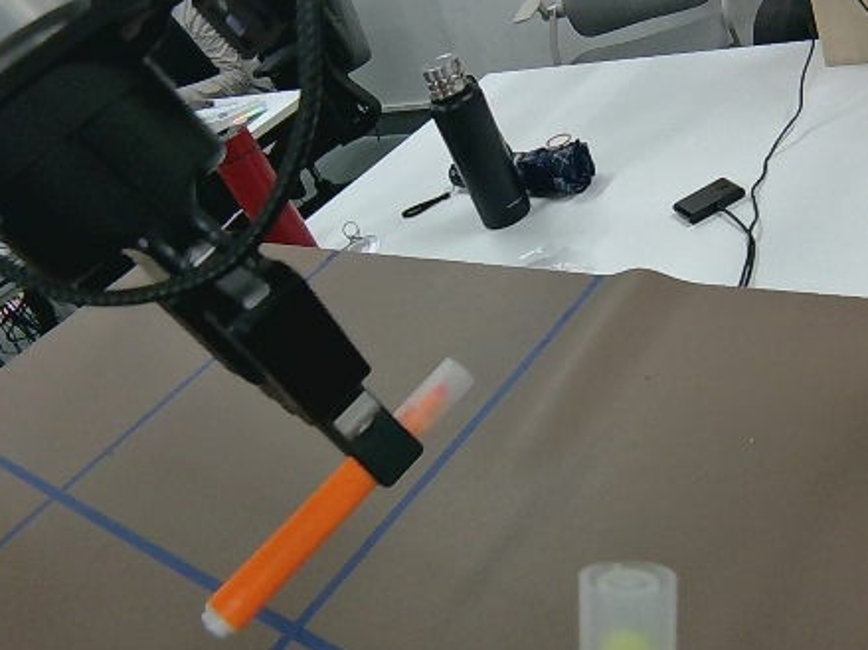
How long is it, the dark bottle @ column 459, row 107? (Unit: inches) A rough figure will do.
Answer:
~9 inches
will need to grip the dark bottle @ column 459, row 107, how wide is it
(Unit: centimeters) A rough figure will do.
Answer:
~7 centimeters
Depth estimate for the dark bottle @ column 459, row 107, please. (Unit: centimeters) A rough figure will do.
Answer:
~112 centimeters
